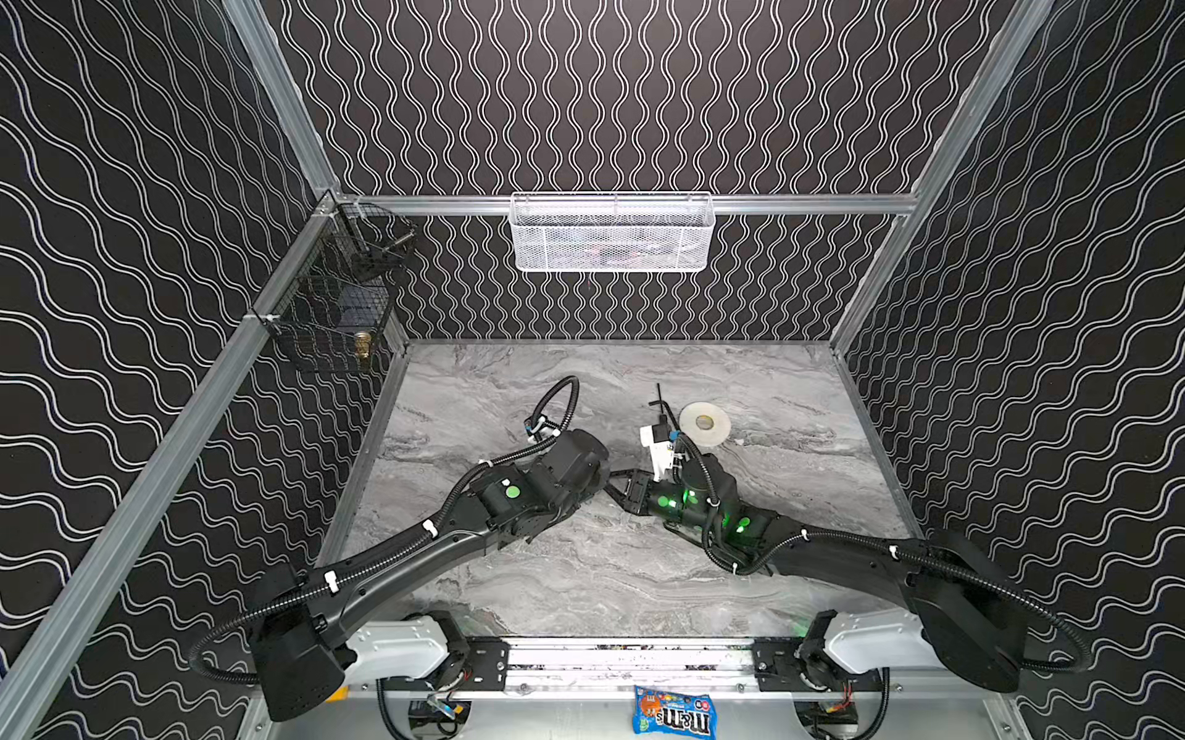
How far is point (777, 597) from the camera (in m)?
0.830
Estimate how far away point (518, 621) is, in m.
0.808
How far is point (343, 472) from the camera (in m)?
1.015
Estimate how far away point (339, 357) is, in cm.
97.8
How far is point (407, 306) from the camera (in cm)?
118.3
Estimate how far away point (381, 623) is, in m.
0.560
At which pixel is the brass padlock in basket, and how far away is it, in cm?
(363, 338), 82.4 cm
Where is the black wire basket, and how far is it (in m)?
(331, 308), 0.951 m
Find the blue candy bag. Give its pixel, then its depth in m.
(655, 711), 0.700 m
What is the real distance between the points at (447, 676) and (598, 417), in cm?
58.6
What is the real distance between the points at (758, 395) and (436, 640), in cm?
85.2
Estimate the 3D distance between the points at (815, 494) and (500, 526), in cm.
72.3
